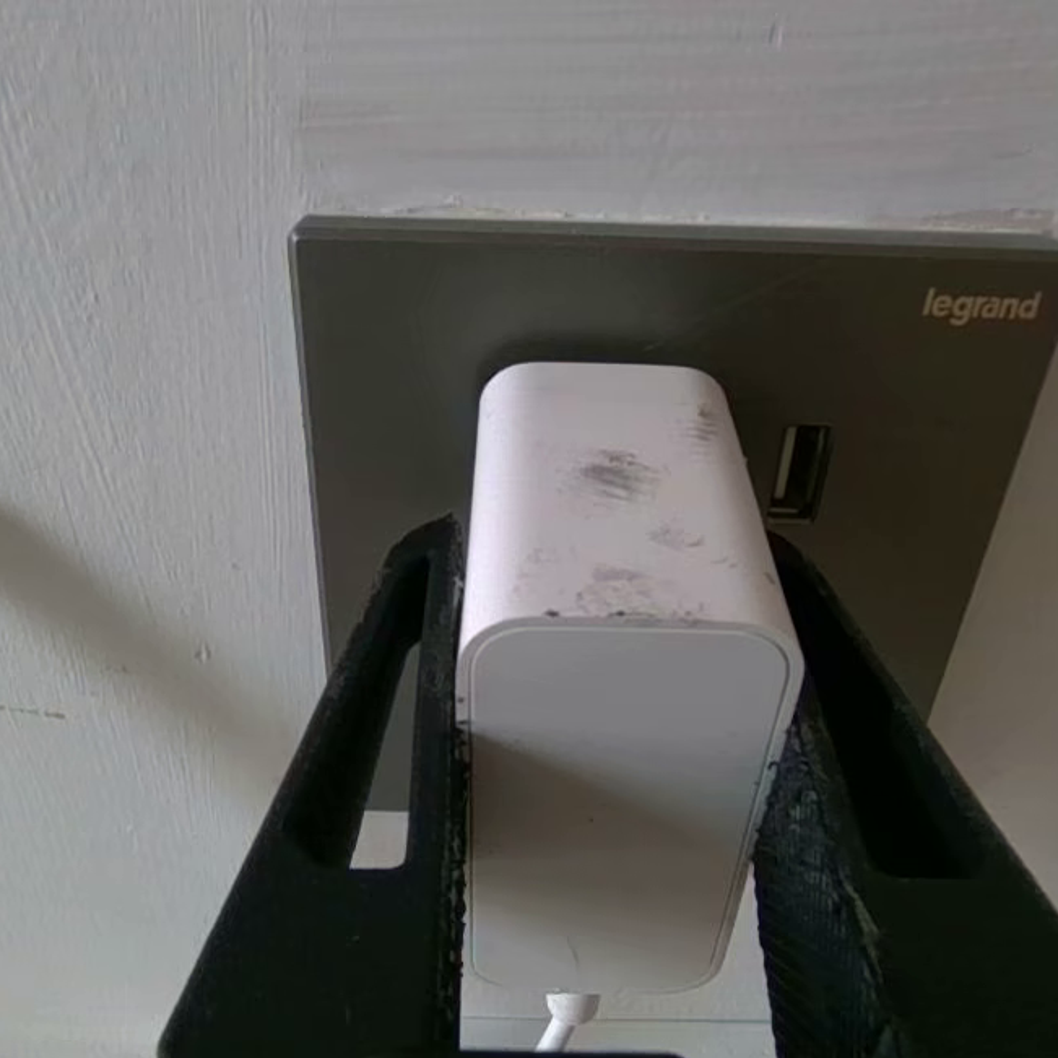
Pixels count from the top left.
<question>Planning a pinch grasp on the adapter: how wide is it in millimetres?</question>
<answer>30 millimeters</answer>
<question>How far are the wall socket and the adapter from each other in millimetres?</question>
<answer>59 millimeters</answer>
<question>How long is the adapter in actual size in millimetres?</question>
<answer>72 millimeters</answer>
